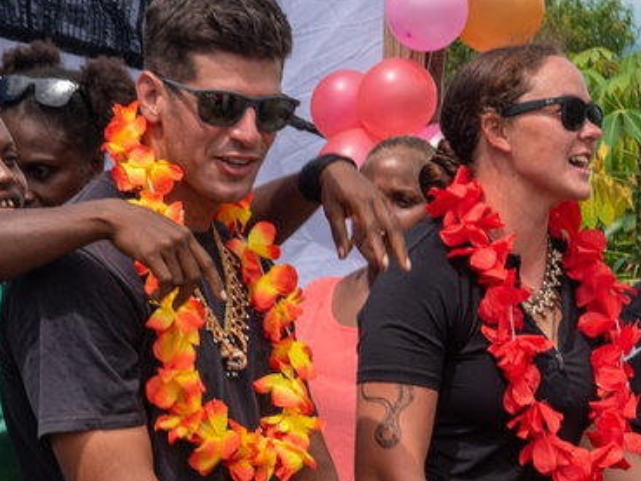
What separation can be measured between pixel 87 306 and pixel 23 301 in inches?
4.2

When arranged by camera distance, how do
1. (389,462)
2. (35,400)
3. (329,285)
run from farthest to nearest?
1. (329,285)
2. (389,462)
3. (35,400)

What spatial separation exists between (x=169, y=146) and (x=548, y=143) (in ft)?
2.87

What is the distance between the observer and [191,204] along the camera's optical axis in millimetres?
2669

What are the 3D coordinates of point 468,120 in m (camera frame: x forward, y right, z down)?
(3.27, 0.29, -0.23)

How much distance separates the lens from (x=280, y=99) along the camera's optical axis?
2.61 m

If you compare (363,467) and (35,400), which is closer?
(35,400)

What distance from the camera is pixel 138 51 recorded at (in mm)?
6301

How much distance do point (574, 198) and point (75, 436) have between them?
4.24 feet

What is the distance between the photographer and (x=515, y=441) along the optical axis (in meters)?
3.09

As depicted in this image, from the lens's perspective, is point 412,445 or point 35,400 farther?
point 412,445

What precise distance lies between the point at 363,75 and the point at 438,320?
3233mm

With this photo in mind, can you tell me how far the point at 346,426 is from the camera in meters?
3.75

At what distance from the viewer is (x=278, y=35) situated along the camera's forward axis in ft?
8.69

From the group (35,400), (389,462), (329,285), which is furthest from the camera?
(329,285)

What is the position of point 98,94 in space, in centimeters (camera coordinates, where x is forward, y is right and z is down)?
(387, -51, -34)

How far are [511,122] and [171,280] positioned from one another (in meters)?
1.09

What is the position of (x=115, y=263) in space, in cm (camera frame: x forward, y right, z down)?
(245, -30, 3)

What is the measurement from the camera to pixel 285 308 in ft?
8.91

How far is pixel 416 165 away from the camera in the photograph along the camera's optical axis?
4.18m

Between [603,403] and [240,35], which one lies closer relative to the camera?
[240,35]

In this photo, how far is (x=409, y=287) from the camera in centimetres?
305

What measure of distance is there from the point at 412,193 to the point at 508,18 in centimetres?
230
